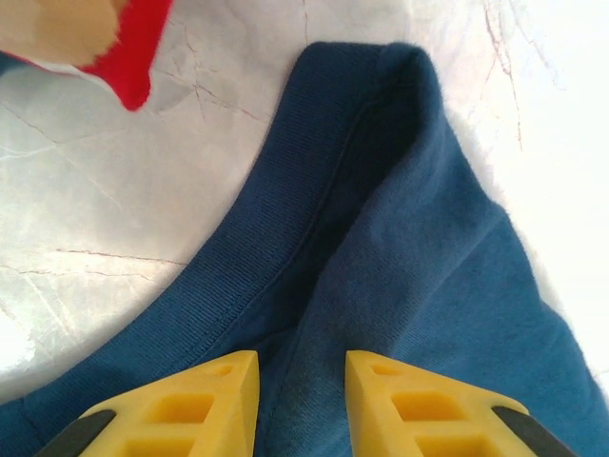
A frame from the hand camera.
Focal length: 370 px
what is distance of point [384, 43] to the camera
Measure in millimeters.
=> 113 millimeters.
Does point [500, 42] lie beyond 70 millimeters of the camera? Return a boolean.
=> True
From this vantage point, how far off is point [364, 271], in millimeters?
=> 112 millimeters.
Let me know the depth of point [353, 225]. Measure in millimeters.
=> 114 millimeters.
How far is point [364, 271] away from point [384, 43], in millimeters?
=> 69 millimeters.
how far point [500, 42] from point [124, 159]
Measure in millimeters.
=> 125 millimeters.
